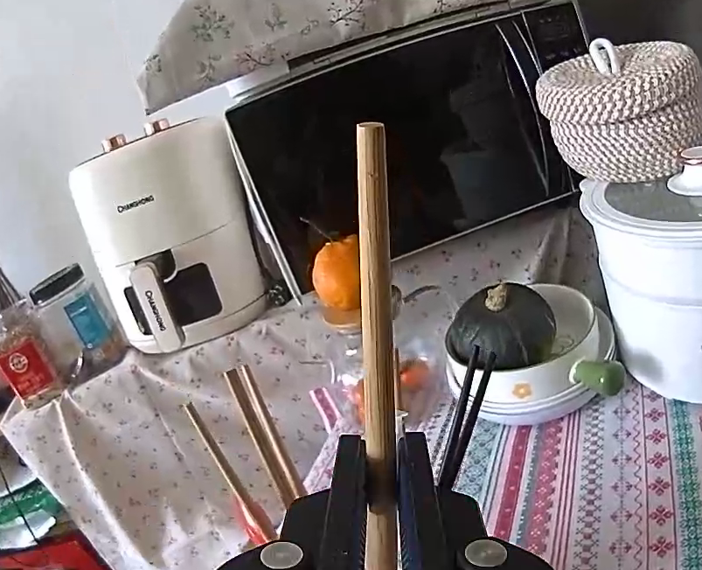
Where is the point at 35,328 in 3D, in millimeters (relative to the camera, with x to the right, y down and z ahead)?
(-466, 58, 695)

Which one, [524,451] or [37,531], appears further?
[37,531]

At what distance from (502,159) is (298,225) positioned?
0.258 meters

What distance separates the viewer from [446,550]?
0.075 metres

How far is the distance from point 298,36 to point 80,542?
36.40 inches

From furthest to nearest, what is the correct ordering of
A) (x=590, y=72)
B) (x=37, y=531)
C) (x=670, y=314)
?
1. (x=37, y=531)
2. (x=590, y=72)
3. (x=670, y=314)

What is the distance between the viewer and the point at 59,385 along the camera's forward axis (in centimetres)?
71.1

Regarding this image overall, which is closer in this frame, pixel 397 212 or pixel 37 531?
pixel 397 212

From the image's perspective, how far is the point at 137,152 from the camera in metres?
0.627

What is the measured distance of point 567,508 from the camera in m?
0.368

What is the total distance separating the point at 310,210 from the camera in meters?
0.612

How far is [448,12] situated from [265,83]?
22.0 cm

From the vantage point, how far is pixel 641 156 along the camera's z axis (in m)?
0.407

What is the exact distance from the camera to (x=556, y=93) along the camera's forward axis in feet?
1.393

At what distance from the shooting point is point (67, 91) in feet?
2.664

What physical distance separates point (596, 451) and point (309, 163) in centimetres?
42.0

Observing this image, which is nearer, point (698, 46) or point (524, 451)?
point (524, 451)

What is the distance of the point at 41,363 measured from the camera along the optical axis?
0.695 meters

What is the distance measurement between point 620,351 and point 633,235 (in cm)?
14.9

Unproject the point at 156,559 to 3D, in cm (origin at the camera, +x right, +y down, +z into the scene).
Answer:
(-29.5, 40.1, 68.9)

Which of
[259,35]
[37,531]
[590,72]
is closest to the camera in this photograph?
[590,72]

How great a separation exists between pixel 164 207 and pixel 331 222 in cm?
21.7

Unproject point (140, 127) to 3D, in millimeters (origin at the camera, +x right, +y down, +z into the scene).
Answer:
(-362, -271, 845)
